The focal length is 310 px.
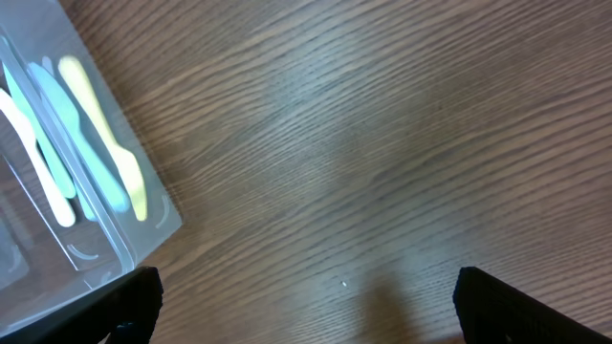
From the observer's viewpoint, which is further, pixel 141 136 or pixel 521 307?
pixel 141 136

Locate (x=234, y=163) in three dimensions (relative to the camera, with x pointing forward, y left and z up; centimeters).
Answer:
(30.6, 6.7, 0.7)

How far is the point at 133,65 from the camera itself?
30.2 centimetres

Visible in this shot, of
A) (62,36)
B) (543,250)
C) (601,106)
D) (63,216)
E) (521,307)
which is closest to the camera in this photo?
(521,307)

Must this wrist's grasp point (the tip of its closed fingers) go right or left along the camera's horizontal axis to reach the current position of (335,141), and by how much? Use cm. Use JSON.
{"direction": "right", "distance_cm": 3.0}

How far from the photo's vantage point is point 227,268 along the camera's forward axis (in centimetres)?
33.2

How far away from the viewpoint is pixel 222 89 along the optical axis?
293mm

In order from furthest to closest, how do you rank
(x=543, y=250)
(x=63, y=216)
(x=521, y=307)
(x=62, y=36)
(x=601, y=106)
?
(x=63, y=216)
(x=62, y=36)
(x=543, y=250)
(x=601, y=106)
(x=521, y=307)

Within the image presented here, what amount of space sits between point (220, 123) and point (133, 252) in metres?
0.18

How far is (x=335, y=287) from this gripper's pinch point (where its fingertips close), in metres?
0.24

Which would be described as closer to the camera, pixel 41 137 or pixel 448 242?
pixel 448 242

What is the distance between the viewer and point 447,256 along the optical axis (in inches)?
11.41

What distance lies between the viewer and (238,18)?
0.909 feet

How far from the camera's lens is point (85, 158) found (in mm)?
322

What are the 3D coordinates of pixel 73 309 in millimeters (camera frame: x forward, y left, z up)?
(66, 49, -30)

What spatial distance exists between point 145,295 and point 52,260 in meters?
0.39

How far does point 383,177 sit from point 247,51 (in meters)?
0.17

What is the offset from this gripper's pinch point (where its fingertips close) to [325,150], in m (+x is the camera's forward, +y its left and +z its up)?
(0.194, -0.021, 0.054)

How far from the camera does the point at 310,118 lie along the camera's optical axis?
0.28 metres

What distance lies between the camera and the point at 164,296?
0.35m

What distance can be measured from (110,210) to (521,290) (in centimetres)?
41.8

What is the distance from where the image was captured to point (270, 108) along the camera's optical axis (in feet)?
0.95

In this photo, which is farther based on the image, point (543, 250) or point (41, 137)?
point (41, 137)

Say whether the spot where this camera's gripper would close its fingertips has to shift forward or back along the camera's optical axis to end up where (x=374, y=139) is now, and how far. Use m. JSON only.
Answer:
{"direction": "forward", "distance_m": 0.184}

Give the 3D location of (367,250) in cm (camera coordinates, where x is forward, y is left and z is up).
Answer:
(30.2, -6.3, -7.8)

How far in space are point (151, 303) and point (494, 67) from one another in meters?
0.29

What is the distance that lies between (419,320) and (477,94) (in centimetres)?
22.2
